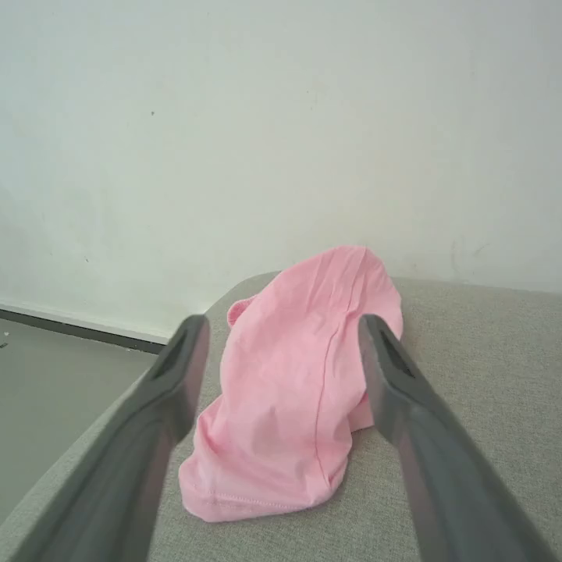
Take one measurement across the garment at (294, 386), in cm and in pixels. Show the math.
True size ≈ 21.4 cm
Opposite edges: (254, 516), (338, 247)
Size in pixels = √((338 − 254)² + (516 − 247)²) = 282 px
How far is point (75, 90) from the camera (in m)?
0.719
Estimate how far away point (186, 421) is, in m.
0.083
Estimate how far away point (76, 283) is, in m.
1.040
